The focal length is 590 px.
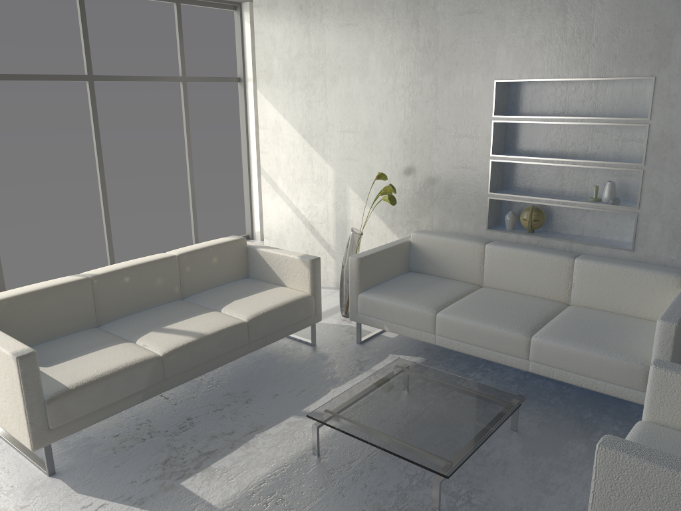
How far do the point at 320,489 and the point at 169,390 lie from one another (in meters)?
1.24

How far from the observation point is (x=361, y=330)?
389 centimetres

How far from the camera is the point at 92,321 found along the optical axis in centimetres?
326

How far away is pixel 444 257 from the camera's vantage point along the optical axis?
402cm

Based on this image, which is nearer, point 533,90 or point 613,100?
point 613,100

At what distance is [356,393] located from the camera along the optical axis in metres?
2.88

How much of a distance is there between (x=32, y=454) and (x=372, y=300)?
2.01 meters

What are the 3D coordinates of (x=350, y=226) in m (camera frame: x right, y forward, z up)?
(0.08, 4.80, 0.24)

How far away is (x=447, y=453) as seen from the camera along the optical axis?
240 cm

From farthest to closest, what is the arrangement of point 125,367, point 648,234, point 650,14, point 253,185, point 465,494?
point 253,185, point 648,234, point 650,14, point 125,367, point 465,494

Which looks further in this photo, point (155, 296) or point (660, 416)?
point (155, 296)

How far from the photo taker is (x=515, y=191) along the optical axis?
4.02m

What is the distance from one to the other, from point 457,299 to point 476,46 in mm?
1635

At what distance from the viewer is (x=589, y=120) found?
3.47 metres

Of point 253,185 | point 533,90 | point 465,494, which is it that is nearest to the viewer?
point 465,494

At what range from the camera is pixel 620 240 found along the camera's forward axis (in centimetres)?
371

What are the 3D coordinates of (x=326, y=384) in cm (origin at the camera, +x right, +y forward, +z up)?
(-8, 336, -74)

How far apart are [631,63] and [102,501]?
11.2 ft

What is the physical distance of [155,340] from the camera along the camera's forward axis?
10.0 ft

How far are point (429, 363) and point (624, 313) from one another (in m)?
1.15

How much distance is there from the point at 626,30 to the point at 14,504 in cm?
378

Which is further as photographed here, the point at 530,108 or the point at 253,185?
the point at 253,185

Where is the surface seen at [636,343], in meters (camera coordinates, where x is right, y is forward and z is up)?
(1.48, 2.95, -0.44)
